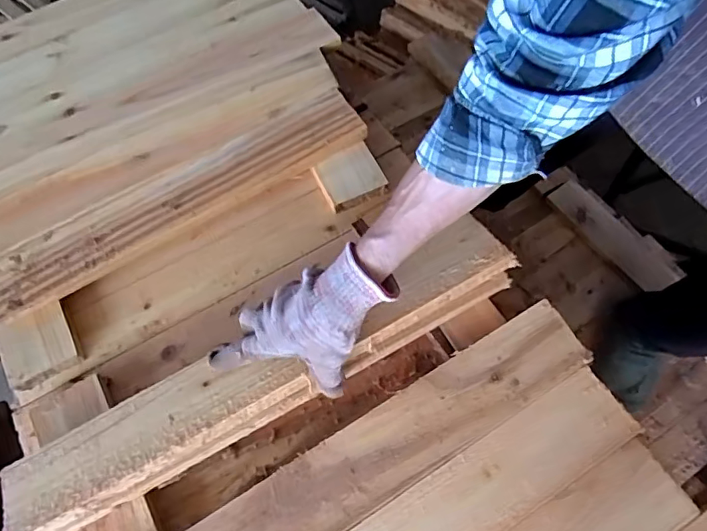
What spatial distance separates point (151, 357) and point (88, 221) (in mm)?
173

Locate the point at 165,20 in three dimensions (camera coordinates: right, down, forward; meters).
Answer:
(-0.261, -0.341, 0.752)

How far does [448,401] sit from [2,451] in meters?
1.11

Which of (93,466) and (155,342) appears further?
(155,342)

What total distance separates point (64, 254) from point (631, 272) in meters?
0.96

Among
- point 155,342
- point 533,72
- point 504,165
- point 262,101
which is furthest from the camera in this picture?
point 262,101

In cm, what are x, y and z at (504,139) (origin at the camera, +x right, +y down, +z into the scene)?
(10.4, -8.6, 36.1)

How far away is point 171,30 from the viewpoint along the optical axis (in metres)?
0.74

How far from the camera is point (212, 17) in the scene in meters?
0.75

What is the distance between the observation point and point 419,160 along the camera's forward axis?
1.318 feet

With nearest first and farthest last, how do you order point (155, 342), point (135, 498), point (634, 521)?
point (634, 521) < point (135, 498) < point (155, 342)

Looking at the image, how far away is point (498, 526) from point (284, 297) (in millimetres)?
264

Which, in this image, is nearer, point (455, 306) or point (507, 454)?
point (507, 454)

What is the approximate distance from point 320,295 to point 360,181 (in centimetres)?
23.1

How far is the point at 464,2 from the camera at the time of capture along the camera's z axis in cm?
231.3

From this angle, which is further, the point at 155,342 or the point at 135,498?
the point at 155,342

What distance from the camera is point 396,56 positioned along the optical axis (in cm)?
230.5

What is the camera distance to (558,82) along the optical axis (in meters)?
0.32

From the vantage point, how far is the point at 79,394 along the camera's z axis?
1.753ft

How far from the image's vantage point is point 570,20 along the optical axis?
0.931 feet

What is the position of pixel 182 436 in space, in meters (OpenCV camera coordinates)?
(-0.147, 0.148, 0.455)

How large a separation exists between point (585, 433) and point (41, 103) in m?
0.74

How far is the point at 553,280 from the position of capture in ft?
3.33
